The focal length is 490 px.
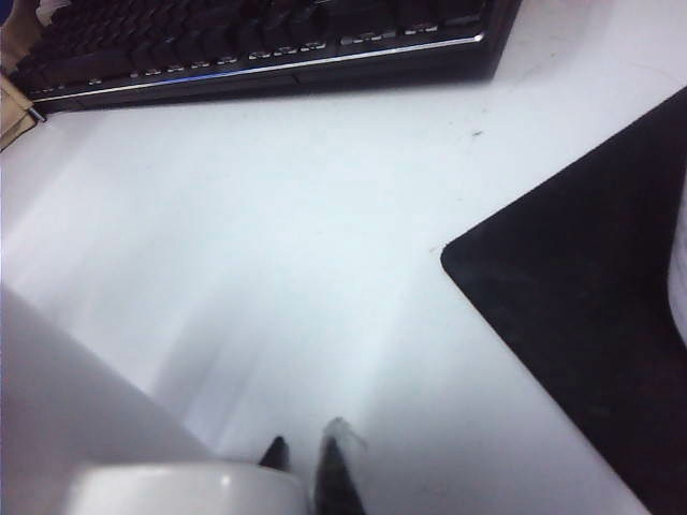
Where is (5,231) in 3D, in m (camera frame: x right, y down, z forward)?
(-0.232, -0.017, 0.330)

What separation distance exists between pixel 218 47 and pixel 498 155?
0.18 metres

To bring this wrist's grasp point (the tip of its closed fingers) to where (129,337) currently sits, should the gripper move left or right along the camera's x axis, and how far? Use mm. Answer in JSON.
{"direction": "left", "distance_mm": 91}

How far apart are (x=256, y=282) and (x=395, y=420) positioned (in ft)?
0.29

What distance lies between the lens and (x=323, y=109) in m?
0.27

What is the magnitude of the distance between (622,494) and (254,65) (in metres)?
0.25

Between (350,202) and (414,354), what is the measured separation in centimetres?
8.2

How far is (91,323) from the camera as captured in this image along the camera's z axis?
9.43 inches

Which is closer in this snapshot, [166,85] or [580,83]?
[580,83]

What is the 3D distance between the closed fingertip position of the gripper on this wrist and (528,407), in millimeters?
76

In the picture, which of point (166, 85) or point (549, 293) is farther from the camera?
point (166, 85)

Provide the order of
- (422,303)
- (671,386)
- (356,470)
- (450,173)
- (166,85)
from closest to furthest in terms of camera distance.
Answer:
(671,386), (356,470), (422,303), (450,173), (166,85)

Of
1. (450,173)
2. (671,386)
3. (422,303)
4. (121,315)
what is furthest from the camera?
(121,315)

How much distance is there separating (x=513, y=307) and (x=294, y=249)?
0.10 metres

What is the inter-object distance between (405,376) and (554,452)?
4.9 centimetres

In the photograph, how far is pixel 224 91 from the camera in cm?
32.4

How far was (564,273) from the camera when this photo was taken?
0.16 metres

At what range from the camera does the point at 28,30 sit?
50.8 centimetres

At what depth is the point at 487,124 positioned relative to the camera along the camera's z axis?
215mm

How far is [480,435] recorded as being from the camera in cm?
14.3

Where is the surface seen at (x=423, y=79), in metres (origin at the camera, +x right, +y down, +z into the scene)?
(0.038, -0.090, 0.251)

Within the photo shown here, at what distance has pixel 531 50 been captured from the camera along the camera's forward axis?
0.763 ft

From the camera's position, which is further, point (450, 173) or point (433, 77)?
point (433, 77)

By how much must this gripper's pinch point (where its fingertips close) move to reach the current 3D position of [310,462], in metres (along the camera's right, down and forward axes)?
(-0.004, 0.029, 0.061)

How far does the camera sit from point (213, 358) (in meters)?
0.20

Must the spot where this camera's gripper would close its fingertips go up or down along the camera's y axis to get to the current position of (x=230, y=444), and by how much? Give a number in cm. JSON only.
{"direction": "down", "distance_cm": 2.9}

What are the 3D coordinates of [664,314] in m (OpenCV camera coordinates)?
(0.090, 0.017, 0.140)
